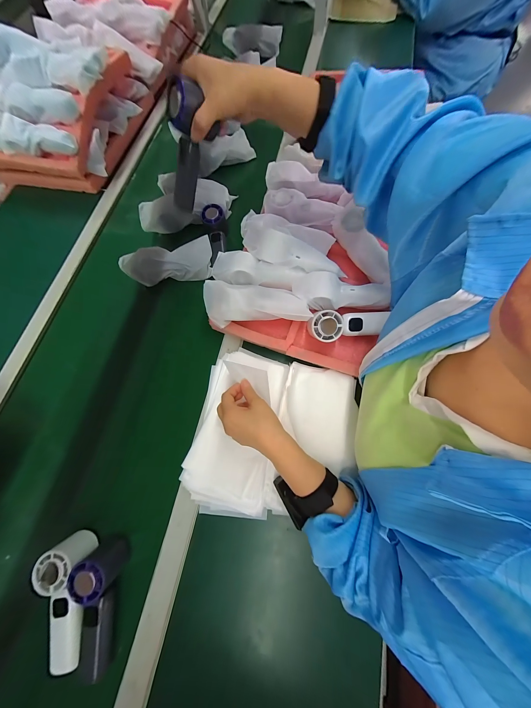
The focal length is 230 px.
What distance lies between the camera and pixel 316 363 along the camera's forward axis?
416 mm

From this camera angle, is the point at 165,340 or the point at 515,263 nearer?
the point at 515,263

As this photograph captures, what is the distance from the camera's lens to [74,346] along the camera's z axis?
0.54m

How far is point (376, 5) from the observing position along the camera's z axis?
2.595 feet

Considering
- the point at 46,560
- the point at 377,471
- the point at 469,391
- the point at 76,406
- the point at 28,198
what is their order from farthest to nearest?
1. the point at 28,198
2. the point at 76,406
3. the point at 46,560
4. the point at 377,471
5. the point at 469,391

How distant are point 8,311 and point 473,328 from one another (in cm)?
101.8

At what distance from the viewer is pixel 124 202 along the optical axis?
2.190 feet

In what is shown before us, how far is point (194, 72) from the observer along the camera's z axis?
28.8 cm

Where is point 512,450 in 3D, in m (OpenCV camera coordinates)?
(0.160, 0.063, 0.148)

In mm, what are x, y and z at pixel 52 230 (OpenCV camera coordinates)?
(-604, -351, 646)

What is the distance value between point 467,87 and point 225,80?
4.065 feet

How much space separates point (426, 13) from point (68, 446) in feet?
5.39

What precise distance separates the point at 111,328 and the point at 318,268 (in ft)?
1.71

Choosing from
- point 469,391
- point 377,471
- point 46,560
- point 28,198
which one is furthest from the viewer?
point 28,198

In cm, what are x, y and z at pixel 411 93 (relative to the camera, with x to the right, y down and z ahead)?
(17.7, -31.8, 27.8)

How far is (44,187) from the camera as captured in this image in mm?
634

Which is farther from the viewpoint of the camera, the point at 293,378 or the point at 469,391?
the point at 293,378

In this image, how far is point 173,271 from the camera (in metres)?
0.49

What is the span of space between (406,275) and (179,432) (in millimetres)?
599

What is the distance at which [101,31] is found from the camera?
626 mm

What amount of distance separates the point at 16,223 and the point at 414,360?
3.374 feet

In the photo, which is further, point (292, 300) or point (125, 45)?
point (125, 45)

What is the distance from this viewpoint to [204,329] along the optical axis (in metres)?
0.65
